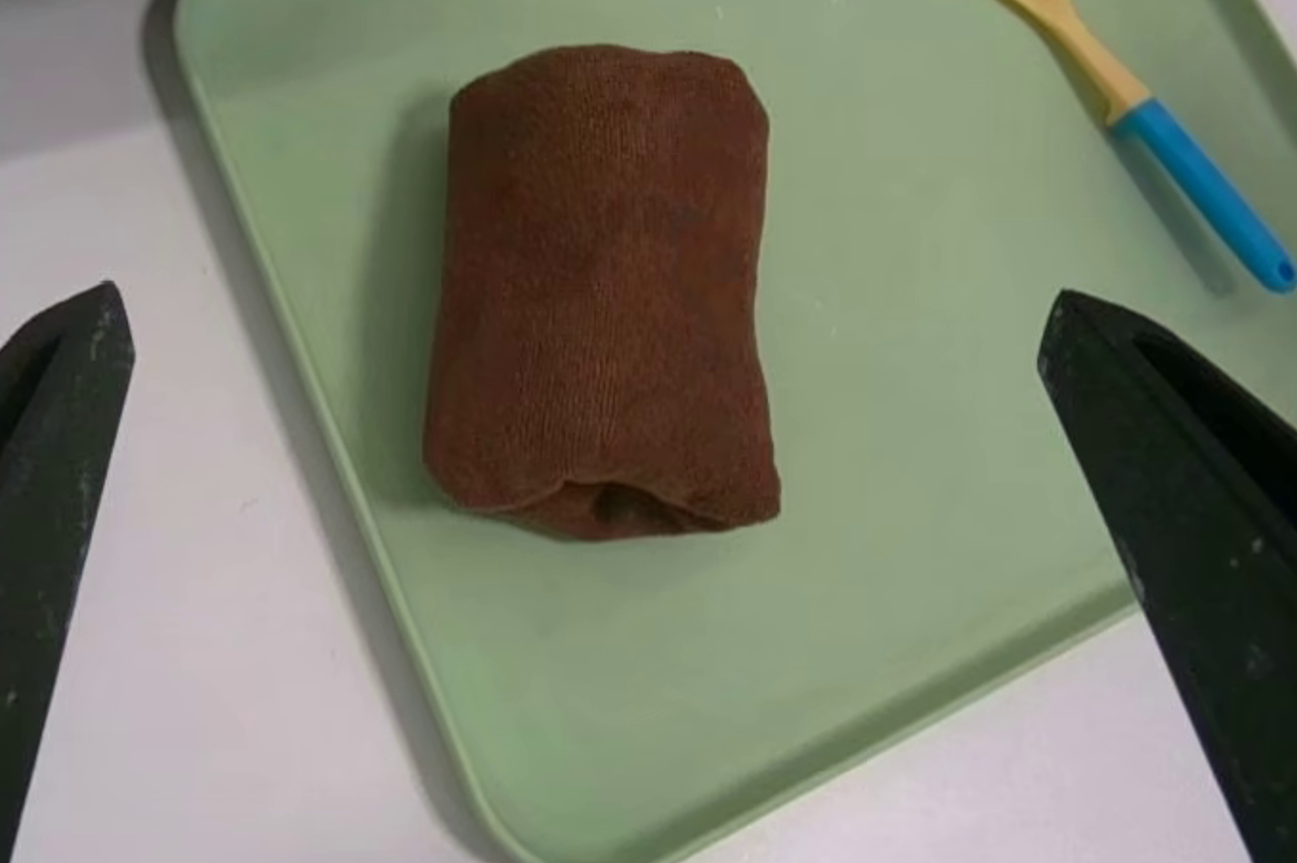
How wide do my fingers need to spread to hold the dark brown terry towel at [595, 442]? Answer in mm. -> ~76 mm
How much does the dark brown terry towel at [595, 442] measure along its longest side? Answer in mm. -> ~123 mm
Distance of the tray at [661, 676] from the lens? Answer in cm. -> ~31.5 cm
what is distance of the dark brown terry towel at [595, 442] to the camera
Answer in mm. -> ~275 mm
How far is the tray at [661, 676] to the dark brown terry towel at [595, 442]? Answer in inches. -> ~3.0 in
